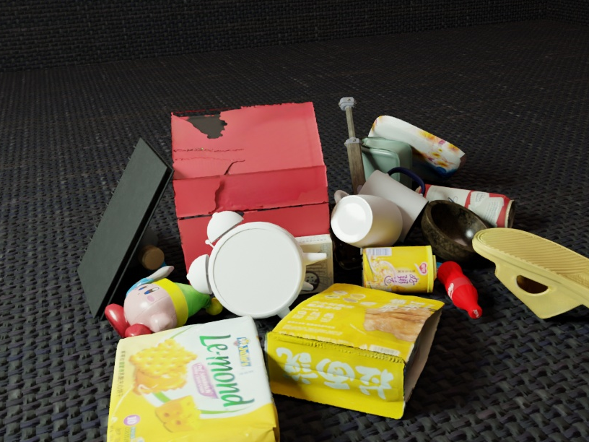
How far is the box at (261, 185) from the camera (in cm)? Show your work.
Endpoints: (310, 101), (310, 283)
True span ~ 26.0 cm
Span in the image = 283 - 101 = 182 px
Focal length ~ 660 px
Depth = focal length * true span / span in the image = 660 * 26.0 / 182 = 94.3 cm
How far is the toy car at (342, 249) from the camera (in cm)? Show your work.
Endpoints: (332, 210), (339, 267)
True span ~ 9.1 cm
Span in the image = sqrt((339 - 332)**2 + (267 - 210)**2) = 57 px
Depth = focal length * true span / span in the image = 660 * 9.1 / 57 = 105.4 cm
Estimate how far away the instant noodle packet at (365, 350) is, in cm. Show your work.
Endpoints: (267, 333), (424, 367)
True span ~ 19.7 cm
Span in the image = sqrt((424 - 267)**2 + (367 - 333)**2) = 161 px
Depth = focal length * true span / span in the image = 660 * 19.7 / 161 = 80.8 cm
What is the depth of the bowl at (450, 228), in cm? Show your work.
Endpoints: (421, 227), (487, 227)
True span ~ 10.4 cm
Span in the image = 487 - 421 = 66 px
Depth = focal length * true span / span in the image = 660 * 10.4 / 66 = 104.0 cm
